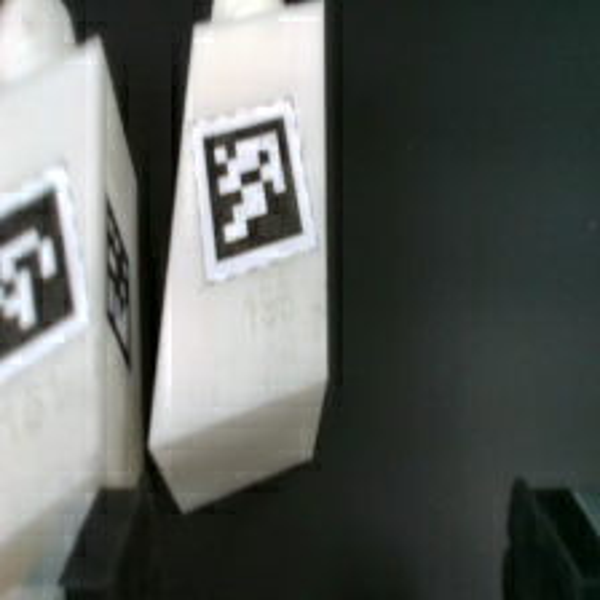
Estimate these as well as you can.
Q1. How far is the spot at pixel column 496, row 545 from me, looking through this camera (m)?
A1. I'd say 0.114 meters.

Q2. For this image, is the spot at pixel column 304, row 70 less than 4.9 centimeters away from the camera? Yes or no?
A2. no

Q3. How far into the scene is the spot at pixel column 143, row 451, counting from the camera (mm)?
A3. Maybe 108 millimeters.

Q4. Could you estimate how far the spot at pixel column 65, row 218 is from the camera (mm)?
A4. The depth is 87 millimeters.

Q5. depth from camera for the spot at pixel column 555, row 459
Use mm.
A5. Close to 122 millimeters.

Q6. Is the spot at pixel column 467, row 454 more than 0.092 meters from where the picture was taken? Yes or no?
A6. yes

